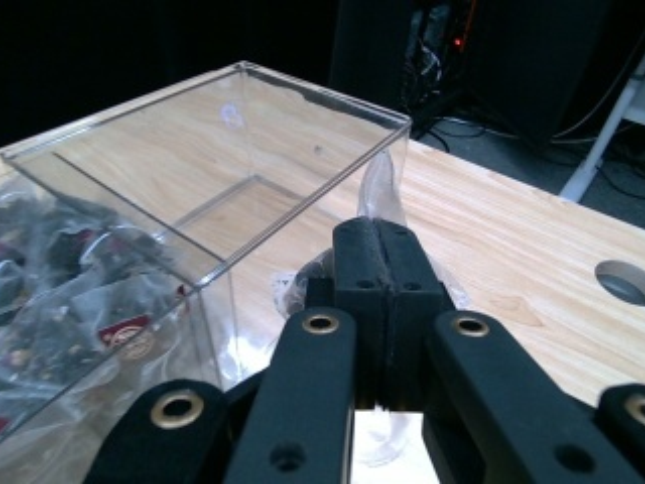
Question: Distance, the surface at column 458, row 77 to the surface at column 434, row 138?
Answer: around 0.30 meters

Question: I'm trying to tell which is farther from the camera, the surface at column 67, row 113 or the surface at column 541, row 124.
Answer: the surface at column 541, row 124

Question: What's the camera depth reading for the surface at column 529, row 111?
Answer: around 1.62 meters

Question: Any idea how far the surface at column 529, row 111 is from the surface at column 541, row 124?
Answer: around 0.08 meters

